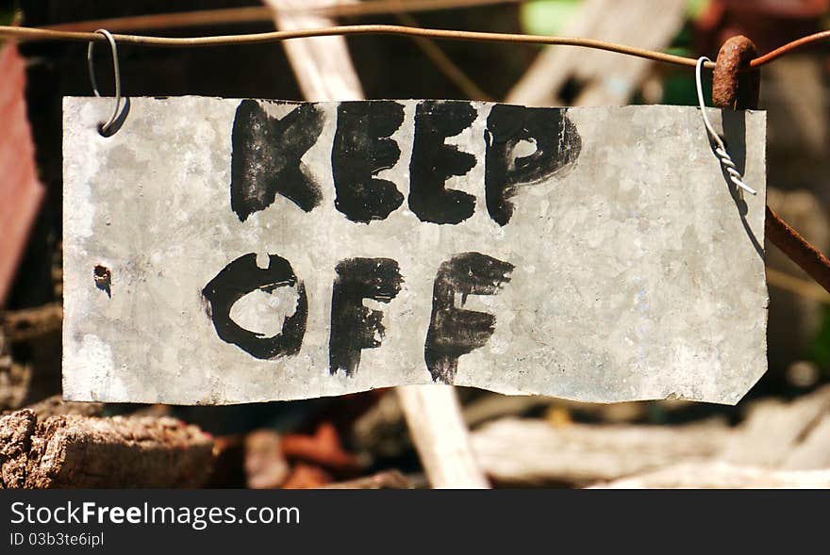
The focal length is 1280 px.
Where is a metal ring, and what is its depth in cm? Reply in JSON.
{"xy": [116, 73], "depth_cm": 44.4}
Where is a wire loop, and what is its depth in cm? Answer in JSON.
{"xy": [717, 137], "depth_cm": 44.9}
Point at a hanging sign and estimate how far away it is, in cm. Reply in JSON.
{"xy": [407, 253], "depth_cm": 45.3}
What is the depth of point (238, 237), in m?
0.45
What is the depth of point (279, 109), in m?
0.45
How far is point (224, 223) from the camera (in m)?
0.45
